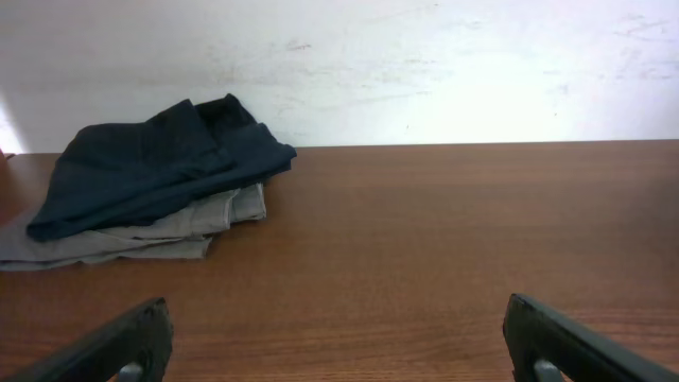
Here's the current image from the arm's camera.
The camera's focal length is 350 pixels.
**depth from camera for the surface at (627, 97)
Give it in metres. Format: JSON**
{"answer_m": 0.594}

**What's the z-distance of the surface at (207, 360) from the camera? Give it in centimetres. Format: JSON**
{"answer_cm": 26.6}

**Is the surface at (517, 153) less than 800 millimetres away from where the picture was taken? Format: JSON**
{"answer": true}

